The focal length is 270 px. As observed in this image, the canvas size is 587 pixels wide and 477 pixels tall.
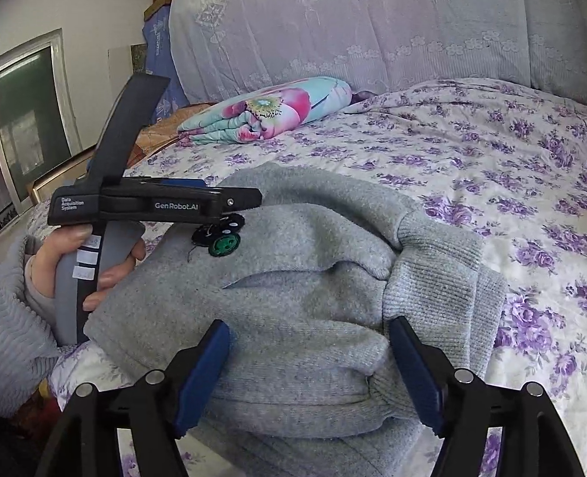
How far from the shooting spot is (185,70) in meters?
1.09

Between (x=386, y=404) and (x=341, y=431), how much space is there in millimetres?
19

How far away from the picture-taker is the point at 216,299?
117mm

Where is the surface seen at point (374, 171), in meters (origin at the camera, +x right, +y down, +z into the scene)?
(0.114, -0.098, 0.365)

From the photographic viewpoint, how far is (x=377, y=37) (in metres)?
0.64

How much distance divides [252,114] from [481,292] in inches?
23.81

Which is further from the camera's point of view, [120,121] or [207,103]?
[207,103]

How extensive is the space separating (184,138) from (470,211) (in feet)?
2.79

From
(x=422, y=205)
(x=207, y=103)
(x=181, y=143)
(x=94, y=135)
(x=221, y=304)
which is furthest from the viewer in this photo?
(x=94, y=135)

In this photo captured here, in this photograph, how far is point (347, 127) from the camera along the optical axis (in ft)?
2.10

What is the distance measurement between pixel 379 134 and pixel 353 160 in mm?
231

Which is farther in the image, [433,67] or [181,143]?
[181,143]

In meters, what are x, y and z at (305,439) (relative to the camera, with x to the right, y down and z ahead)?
(0.003, 0.075, 0.080)

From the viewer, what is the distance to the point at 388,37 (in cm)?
61.8

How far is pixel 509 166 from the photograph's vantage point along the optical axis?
342mm

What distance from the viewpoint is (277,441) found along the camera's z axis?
0.08m

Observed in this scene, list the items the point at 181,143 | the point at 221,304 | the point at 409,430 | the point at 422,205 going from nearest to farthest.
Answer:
the point at 409,430, the point at 221,304, the point at 422,205, the point at 181,143

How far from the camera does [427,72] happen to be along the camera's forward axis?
23.81 inches

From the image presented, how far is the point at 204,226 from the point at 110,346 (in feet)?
0.31

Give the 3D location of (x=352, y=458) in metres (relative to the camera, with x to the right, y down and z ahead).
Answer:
(0.020, 0.080, 0.072)

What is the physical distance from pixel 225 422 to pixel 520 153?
0.63m

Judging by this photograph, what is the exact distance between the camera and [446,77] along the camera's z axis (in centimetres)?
56.8
